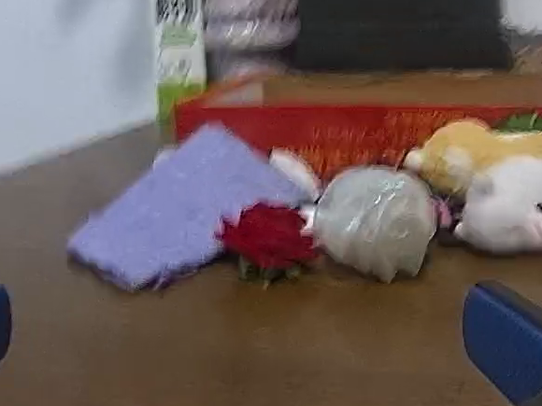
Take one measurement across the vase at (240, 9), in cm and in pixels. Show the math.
Physical span ~ 12.2 cm
Opposite edges: (205, 11), (297, 8)
Span in the image = sqrt((297 - 205)**2 + (11 - 8)**2) = 92 px
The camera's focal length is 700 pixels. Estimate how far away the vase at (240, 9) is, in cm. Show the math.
Distance = focal length * physical span / span in the image = 700 * 12.2 / 92 = 92.8 cm
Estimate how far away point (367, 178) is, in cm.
37.8
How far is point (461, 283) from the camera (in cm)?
36.2
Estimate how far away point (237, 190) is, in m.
0.455
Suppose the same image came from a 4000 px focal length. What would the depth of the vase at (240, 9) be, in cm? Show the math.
Distance = focal length * physical span / span in the image = 4000 * 12.2 / 92 = 530.4 cm
